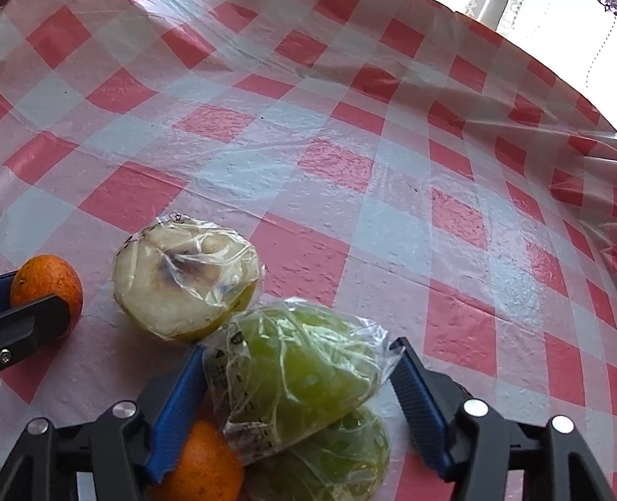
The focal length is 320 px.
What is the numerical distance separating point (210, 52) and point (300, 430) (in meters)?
0.396

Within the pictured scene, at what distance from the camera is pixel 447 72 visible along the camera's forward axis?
39.8cm

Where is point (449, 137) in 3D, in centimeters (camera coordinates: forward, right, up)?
(37.6, 18.3, 14.8)

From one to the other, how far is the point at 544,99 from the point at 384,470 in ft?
1.859

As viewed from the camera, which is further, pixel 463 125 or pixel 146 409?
pixel 463 125

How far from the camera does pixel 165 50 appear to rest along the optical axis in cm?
28.6

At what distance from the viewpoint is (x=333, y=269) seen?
18.7cm

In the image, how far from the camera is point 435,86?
15.51 inches

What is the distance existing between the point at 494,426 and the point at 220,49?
17.00 inches

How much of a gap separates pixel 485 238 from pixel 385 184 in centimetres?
10.0

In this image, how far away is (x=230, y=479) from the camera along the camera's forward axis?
0.083 metres

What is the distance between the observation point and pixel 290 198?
0.216m

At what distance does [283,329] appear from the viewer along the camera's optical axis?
96 mm

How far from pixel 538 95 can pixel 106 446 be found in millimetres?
615

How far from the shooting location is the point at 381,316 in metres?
0.174

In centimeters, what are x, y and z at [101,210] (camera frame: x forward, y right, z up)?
(17.3, -12.9, 2.7)

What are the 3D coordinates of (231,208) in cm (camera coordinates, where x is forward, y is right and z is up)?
(19.8, -4.8, 2.6)

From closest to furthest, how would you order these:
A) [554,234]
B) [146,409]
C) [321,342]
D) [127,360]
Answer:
[146,409] → [321,342] → [127,360] → [554,234]

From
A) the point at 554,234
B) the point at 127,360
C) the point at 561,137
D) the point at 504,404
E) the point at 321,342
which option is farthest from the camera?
the point at 561,137

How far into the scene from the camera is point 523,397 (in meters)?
0.158

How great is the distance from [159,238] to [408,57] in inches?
17.38

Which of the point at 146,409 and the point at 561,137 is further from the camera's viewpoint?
the point at 561,137

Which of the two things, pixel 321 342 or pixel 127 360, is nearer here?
pixel 321 342
